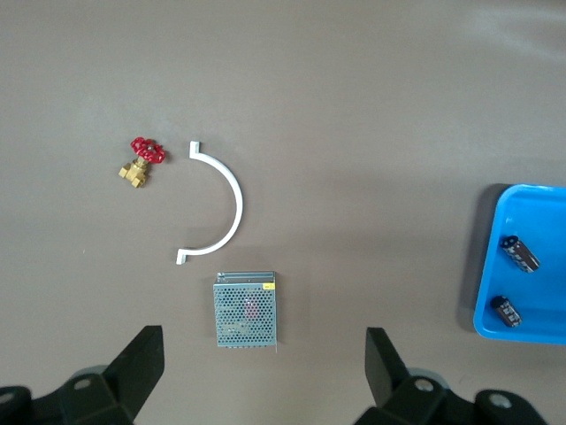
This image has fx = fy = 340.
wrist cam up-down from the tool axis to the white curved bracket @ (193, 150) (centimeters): up: 13.0
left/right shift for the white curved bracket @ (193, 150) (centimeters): left: 13.1
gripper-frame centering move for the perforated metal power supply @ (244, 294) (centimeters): left: 5.6; down: 9.6
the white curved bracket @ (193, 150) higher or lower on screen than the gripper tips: higher
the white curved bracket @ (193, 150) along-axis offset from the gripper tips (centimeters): 36.9
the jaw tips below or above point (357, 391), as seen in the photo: above
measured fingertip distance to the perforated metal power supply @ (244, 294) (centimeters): 39.3
